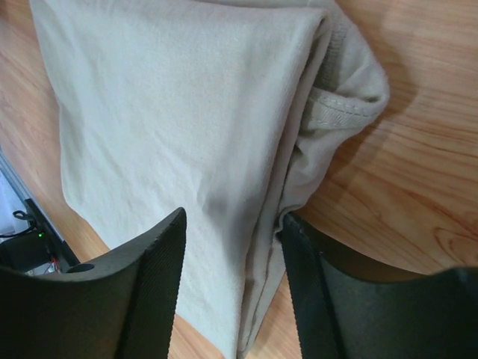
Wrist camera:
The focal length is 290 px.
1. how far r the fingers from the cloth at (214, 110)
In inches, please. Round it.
Roughly 2 inches
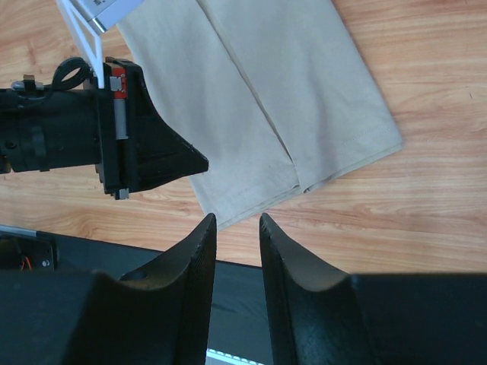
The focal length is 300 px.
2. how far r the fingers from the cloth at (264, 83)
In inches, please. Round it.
Roughly 8 inches
